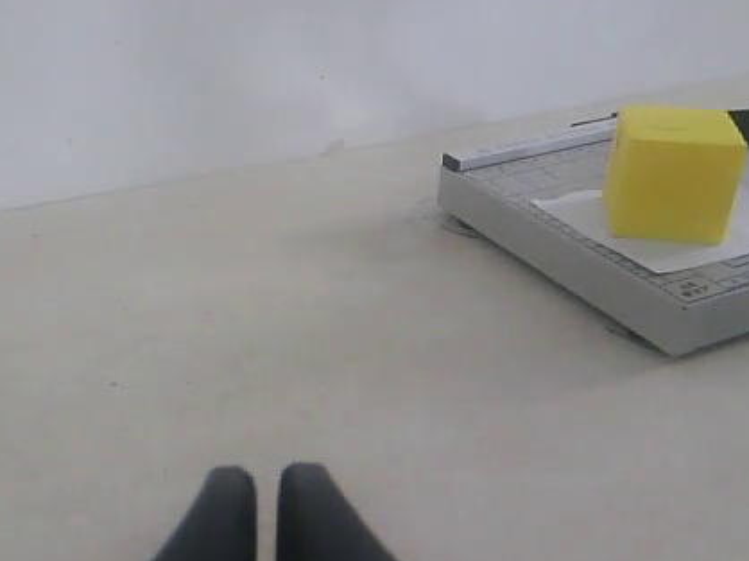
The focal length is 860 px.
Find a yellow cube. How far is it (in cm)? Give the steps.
Pixel: (676, 169)
Edge pixels: (669, 239), (681, 108)
Size in the image = √((681 − 669)² + (239 − 108)²) = 132 px
True size ≈ 8.0 cm
Depth = focal length × true size ÷ size in the image = 860 × 8.0 ÷ 132 = 52.1 cm
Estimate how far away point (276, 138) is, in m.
0.72
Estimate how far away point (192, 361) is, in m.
0.48
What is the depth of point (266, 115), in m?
0.71
